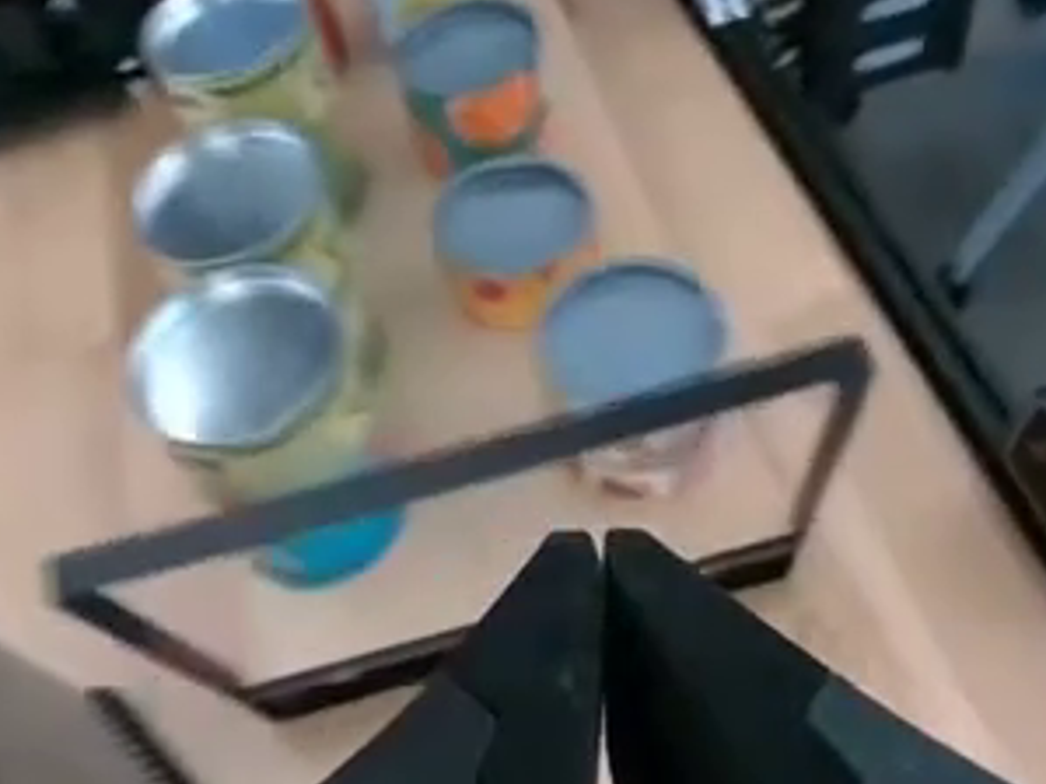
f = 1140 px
Input: Give me the width of the stray can near [463, 54], please. I need it in inches.
Output: 2.1 in
Input: Can you see whether the stray can near [463, 54] or the silver-topped can near [246, 393] is farther from the camera?
Output: the stray can
